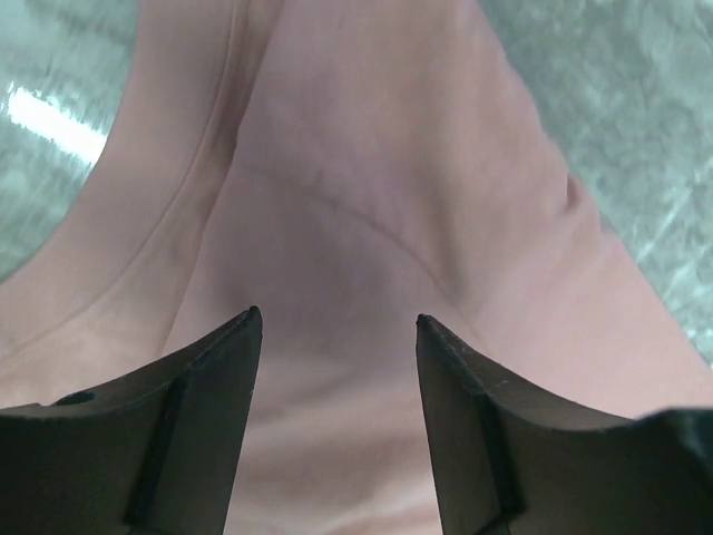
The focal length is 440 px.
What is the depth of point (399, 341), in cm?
18.8
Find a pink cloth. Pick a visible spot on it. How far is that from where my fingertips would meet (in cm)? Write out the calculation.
Where the fingertips would meet: at (337, 322), depth ≈ 14.9 cm
Pink cloth: at (394, 184), depth ≈ 15.2 cm
Ahead = object depth - fingertip depth = 15.2 - 14.9 = 0.3 cm
Right of the fingertips ≈ 2.0 cm
Down from the fingertips ≈ -4.7 cm
Distance = √(ahead² + right² + down²) = √(0.3² + 2.0² + (-4.7)²) = 5.1 cm
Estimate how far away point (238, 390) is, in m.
0.124
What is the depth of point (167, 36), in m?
0.116
